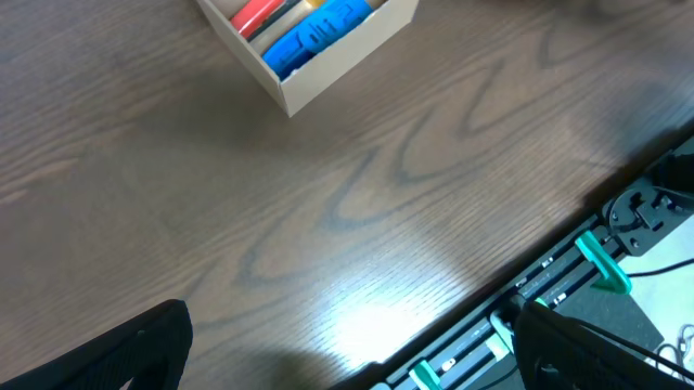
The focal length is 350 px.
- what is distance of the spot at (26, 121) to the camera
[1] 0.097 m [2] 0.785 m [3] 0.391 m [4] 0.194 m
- 3
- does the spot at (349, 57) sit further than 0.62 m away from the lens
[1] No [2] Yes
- 1
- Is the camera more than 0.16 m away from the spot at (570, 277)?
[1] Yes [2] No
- 1
